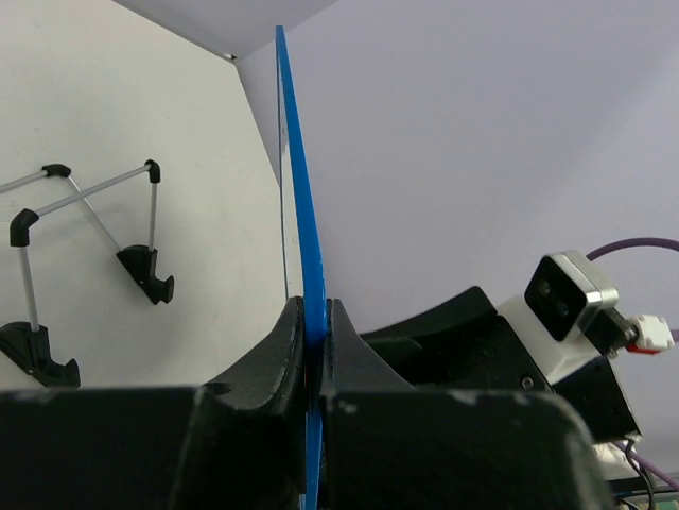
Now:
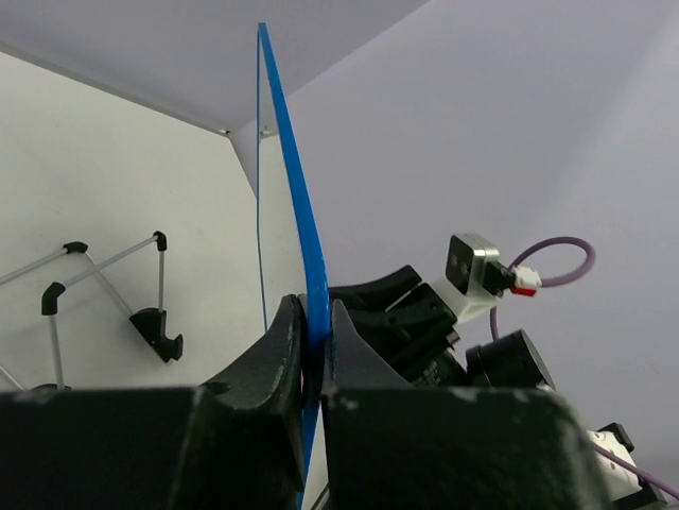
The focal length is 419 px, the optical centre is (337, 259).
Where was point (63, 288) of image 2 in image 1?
[36, 217]
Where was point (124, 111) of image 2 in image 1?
[117, 17]
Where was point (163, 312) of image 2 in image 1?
[154, 251]
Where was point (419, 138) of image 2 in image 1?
[444, 83]
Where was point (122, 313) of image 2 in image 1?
[108, 248]
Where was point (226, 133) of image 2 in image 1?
[232, 58]
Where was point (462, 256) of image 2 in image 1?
moved
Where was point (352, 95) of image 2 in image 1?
[375, 27]
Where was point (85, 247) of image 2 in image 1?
[68, 170]
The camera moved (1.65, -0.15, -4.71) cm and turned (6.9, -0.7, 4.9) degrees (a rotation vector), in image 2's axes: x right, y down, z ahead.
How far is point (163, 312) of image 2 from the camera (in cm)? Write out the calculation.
Match in image 1: (154, 251)
Lens distortion: small
Corrected for the turn = (154, 251) rotated by (-6.9, 0.7, -4.9) degrees = (161, 317)
Parallax in y = 317 − 312 = 5 px, too small to triangulate
Depth by eye ≈ 48.5 cm
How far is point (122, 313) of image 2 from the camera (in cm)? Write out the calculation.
Match in image 1: (108, 248)
Lens distortion: small
Corrected for the turn = (108, 248) rotated by (-6.9, 0.7, -4.9) degrees = (115, 318)
Parallax in x = 115 − 122 = -7 px, too small to triangulate
Depth by eye ≈ 48.0 cm
